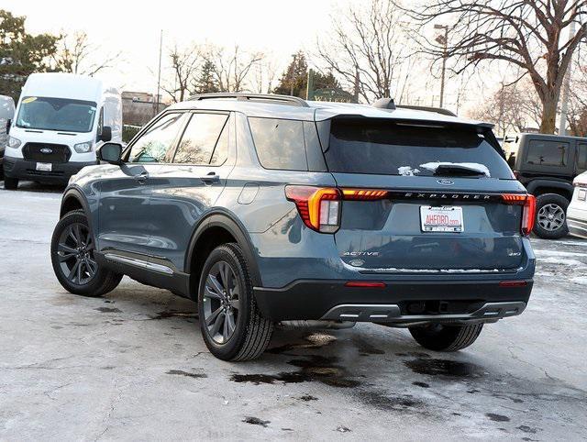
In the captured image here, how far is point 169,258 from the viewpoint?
6258 millimetres

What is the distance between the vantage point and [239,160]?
569 cm

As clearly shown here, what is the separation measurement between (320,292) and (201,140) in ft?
5.79

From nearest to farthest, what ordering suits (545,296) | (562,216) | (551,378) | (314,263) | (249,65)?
(314,263), (551,378), (545,296), (562,216), (249,65)

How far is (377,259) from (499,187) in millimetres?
978

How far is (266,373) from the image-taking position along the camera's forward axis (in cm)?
545

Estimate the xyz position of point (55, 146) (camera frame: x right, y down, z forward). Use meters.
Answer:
(-5.18, -1.63, 19.17)

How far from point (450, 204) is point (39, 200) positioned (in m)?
13.4

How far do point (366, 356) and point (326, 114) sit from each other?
185 centimetres

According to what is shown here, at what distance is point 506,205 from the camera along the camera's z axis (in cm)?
546

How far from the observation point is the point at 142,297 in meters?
7.84

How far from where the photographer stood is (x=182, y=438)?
4164 millimetres

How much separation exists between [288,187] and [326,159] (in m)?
0.28

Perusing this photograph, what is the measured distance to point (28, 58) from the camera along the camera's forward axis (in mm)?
58344

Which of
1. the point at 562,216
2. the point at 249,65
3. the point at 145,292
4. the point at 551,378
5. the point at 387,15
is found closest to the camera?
the point at 551,378

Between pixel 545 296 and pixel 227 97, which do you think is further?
pixel 545 296

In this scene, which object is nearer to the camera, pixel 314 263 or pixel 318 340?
pixel 314 263

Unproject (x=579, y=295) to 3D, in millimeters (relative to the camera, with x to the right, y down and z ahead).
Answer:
(3192, 835, 9844)

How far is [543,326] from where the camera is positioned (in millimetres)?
7863

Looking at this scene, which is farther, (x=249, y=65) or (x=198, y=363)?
(x=249, y=65)

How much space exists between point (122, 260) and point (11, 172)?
13342 mm

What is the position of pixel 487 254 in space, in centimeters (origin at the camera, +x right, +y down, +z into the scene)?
(118, 20, 535)

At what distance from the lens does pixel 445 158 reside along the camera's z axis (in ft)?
17.6
